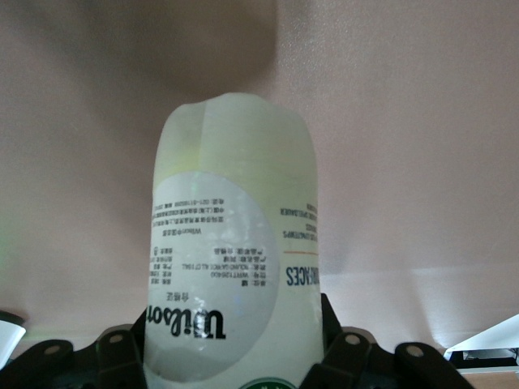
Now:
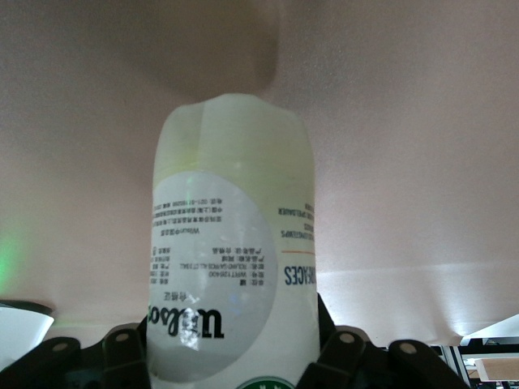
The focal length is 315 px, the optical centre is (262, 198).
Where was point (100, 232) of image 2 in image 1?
[86, 228]
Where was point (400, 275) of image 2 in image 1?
[389, 279]
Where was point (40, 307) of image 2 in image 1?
[11, 316]
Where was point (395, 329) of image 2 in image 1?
[381, 341]
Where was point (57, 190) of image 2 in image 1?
[45, 178]
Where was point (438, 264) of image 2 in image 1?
[426, 268]
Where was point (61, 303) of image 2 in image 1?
[34, 312]
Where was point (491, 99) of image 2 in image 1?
[485, 90]
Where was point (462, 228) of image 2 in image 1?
[452, 228]
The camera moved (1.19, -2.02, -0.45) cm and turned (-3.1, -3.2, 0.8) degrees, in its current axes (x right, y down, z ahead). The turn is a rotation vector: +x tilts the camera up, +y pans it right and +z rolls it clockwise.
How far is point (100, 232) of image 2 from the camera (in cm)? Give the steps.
In image 1: (86, 228)
Lens distortion: small
Corrected for the turn = (86, 228) rotated by (3.1, 3.2, -0.8) degrees = (109, 213)
Shift in y = 213 - 232 = -19 px
Pixels from centre = 213 - 198 = 15 px
Depth = (focal length * move down - pixels from centre * move ahead) / shift = (315 * (-2.02) - 15 * (-0.45)) / (-19) = (-636.3 - (-6.75)) / (-19) = -629.55 / (-19) = 33.1 cm
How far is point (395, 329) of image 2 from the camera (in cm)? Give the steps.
In image 1: (381, 341)
Lens distortion: small
Corrected for the turn = (381, 341) rotated by (3.1, 3.2, -0.8) degrees = (400, 322)
Shift in y = 322 - 329 = -7 px, too small to triangulate
Estimated depth ≈ 80.1 cm
